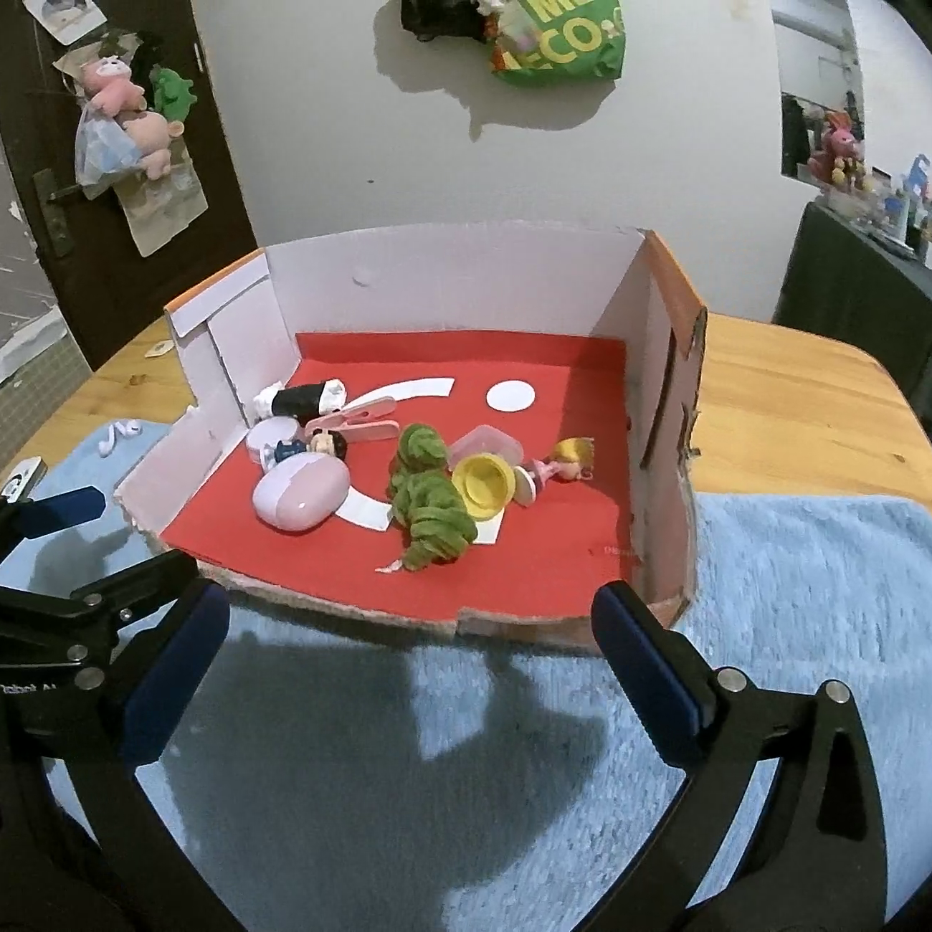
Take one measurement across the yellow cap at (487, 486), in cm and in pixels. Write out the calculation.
Physical size ≈ 3.1 cm
Opposite edges: (472, 455), (499, 510)
Apparent size = √((499 - 472)² + (510 - 455)²) = 61 px
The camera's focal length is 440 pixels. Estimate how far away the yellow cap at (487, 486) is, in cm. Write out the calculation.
Depth = focal length × physical size / apparent size = 440 × 3.1 / 61 = 22.4 cm
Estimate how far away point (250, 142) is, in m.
1.197
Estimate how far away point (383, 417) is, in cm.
29.6
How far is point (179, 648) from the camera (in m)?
0.080
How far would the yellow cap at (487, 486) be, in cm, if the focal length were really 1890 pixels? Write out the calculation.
Depth = focal length × physical size / apparent size = 1890 × 3.1 / 61 = 96.0 cm
